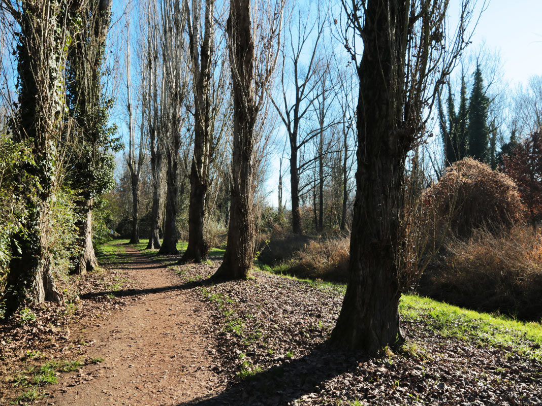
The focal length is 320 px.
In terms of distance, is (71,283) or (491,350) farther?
(71,283)

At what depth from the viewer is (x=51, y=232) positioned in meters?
6.39

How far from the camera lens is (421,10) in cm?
399

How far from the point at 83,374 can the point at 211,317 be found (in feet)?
8.12

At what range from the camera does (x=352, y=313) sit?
4.30 m

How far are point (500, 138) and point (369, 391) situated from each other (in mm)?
34698

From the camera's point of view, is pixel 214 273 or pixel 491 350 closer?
pixel 491 350

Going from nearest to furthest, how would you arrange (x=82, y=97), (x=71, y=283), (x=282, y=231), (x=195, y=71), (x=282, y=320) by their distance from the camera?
(x=282, y=320)
(x=71, y=283)
(x=82, y=97)
(x=195, y=71)
(x=282, y=231)

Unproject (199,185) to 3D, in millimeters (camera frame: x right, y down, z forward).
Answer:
(-2631, -647, 11831)

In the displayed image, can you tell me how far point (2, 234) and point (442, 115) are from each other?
734 centimetres

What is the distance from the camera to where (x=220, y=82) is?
11455 mm

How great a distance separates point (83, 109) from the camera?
9.22 meters

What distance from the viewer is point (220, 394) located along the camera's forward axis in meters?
3.69

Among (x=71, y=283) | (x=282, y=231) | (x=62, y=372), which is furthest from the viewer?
(x=282, y=231)

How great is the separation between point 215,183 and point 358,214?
31.3 ft

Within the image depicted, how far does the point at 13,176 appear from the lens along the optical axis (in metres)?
5.52

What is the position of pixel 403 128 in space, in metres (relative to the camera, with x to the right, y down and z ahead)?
(1.67, -0.94, 4.03)

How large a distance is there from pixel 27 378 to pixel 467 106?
33.0 m

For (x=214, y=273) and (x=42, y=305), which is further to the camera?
(x=214, y=273)

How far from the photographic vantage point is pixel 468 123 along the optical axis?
26908 mm

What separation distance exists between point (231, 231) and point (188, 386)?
512cm

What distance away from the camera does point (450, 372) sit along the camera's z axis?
3808 mm

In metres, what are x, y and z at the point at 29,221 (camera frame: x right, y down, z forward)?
(-4.43, 0.33, 5.86)
